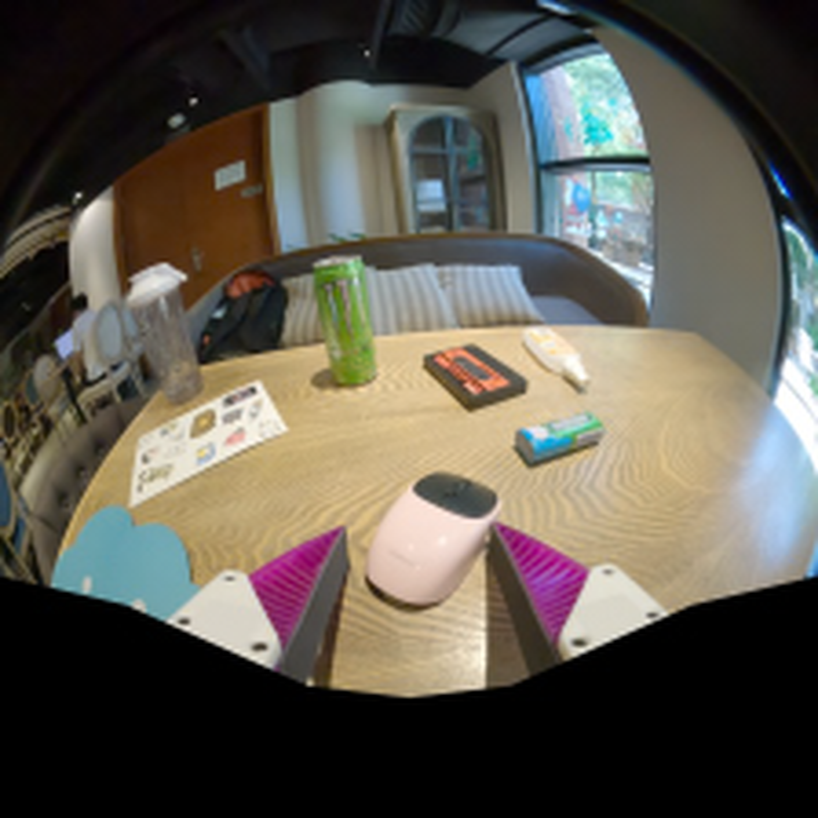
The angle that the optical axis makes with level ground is 34 deg.
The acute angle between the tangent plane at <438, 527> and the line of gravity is 81 deg.
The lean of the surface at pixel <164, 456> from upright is 89 deg.
